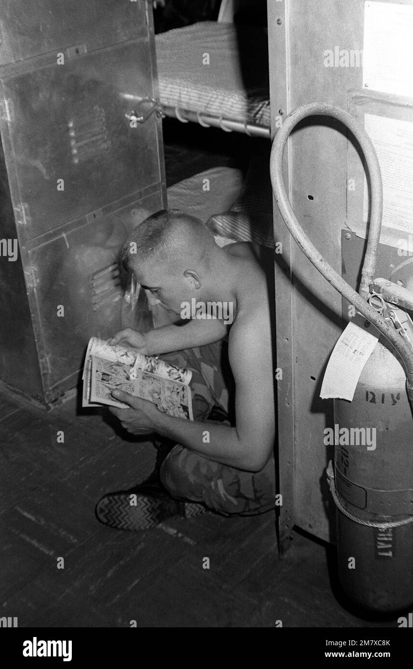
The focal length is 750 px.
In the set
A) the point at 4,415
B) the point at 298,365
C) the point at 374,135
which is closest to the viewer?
the point at 374,135

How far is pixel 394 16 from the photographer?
112 centimetres

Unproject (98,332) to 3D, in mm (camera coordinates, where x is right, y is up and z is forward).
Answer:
(-366, 7, 2539)

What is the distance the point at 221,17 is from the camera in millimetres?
3134

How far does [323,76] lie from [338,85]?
0.11 feet

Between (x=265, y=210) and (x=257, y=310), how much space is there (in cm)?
100

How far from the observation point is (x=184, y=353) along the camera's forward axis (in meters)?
2.24

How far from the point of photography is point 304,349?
1605 millimetres

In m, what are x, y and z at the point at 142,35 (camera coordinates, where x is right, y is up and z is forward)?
(-0.19, 0.91, 2.29)

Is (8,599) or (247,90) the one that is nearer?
(8,599)

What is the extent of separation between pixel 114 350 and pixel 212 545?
57cm

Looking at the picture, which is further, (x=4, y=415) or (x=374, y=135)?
(x=4, y=415)

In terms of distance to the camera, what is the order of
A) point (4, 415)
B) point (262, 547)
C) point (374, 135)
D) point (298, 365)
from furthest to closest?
1. point (4, 415)
2. point (262, 547)
3. point (298, 365)
4. point (374, 135)

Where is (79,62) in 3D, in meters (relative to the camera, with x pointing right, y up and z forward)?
(-0.36, 0.77, 2.12)

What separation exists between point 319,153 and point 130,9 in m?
1.17

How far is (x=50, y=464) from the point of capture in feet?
7.33

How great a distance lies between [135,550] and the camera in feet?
6.34

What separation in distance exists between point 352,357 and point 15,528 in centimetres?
115

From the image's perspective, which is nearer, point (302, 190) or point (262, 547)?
point (302, 190)

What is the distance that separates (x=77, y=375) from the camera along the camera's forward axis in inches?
99.2

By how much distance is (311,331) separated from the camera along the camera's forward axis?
5.14ft

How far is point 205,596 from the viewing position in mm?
1791
